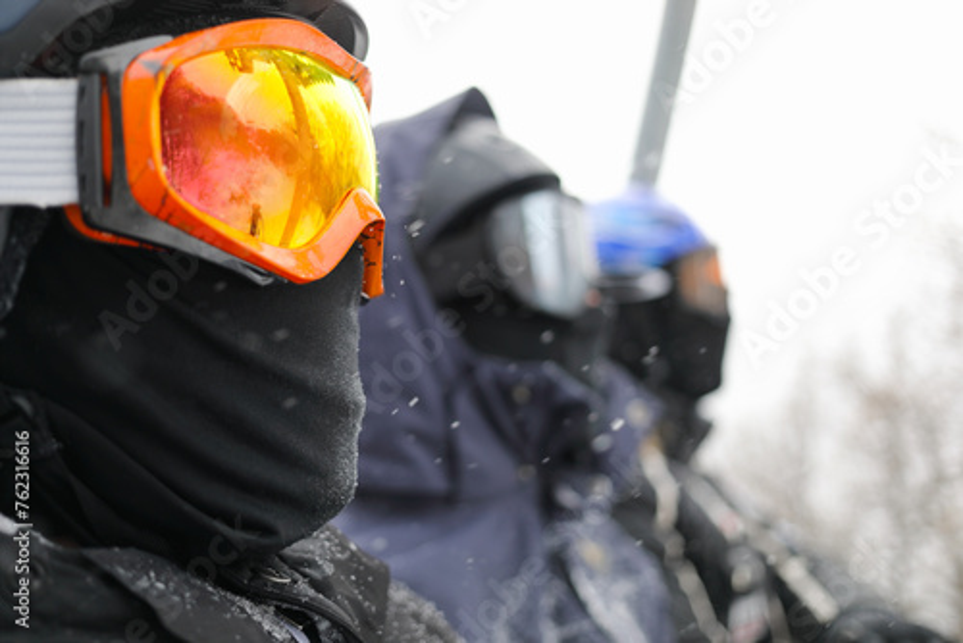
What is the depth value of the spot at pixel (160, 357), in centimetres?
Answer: 50.7 cm
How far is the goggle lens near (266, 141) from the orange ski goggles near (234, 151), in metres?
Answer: 0.015 m
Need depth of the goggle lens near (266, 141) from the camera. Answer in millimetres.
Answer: 509 mm
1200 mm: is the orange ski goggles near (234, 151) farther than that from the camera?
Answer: Nope
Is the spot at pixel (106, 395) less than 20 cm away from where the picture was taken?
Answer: Nope
